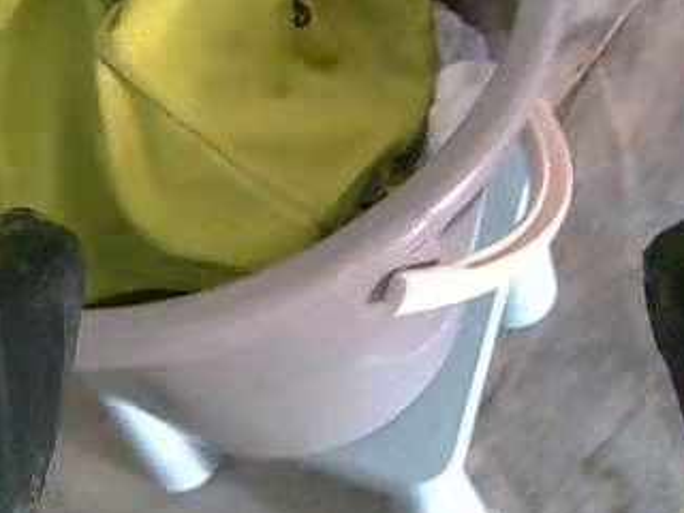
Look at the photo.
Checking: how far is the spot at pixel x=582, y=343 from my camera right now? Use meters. 0.849 m.
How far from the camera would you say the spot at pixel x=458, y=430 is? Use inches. 22.2 in.
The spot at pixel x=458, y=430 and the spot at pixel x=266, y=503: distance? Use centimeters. 32.0 cm.
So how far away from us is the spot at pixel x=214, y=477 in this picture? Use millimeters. 839 mm.
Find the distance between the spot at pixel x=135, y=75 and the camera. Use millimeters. 311 mm.
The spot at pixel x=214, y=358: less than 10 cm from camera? Nope.
